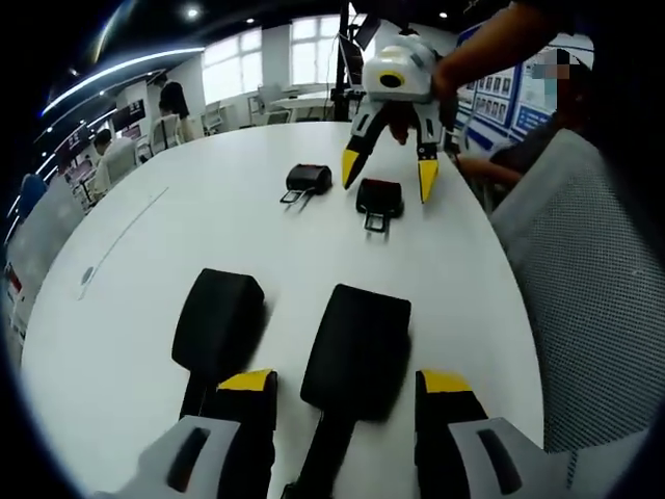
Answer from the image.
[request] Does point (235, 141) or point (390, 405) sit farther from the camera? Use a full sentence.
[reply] In terms of distance to the camera, between point (235, 141) and point (390, 405) the larger belongs to point (235, 141).
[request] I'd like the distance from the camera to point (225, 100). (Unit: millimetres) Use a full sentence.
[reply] From where the picture was taken, point (225, 100) is about 3233 mm away.
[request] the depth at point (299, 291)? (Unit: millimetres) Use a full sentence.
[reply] By my estimate, point (299, 291) is 161 mm from the camera.
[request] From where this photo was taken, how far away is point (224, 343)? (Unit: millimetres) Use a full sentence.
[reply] The distance between the lens and point (224, 343) is 109 mm.
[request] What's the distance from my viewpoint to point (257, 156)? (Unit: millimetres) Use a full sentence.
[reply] From where the picture was taken, point (257, 156) is about 363 mm away.
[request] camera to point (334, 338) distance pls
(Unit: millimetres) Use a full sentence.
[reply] The z-distance from the camera to point (334, 338) is 109 mm.
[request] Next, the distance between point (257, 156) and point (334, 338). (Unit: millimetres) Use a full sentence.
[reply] Point (257, 156) and point (334, 338) sit about 386 mm from each other.
